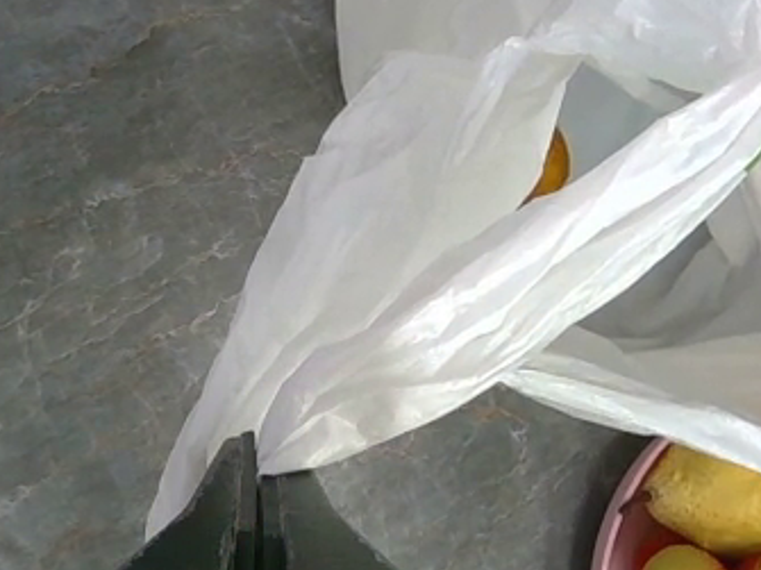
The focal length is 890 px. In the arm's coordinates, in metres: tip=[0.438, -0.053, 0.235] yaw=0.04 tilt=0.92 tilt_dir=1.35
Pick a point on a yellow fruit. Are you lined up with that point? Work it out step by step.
Yellow fruit: at (730, 509)
Going straight down, the gripper lands at: (91, 391)
Gap right in the image ≈ 0.279 m
Gap up in the image ≈ -0.059 m
Image right, in the arm's axes = (cos(yaw), sin(yaw)) = (cos(0.04), sin(0.04)) = (0.999, 0.040)
Image up, in the arm's axes = (-sin(yaw), cos(yaw)) = (-0.040, 0.999)
Move = gap right · image right + gap up · image up = 0.279 · (0.999, 0.040) + (-0.059) · (-0.040, 0.999) = (0.281, -0.048) m
New position = tip + move = (0.438, -0.053) + (0.281, -0.048) = (0.719, -0.101) m
Distance to move = √(0.281² + (-0.048)²) = 0.285 m
Lined up (within 0.02 m)? 0.285 ≥ 0.02, so no
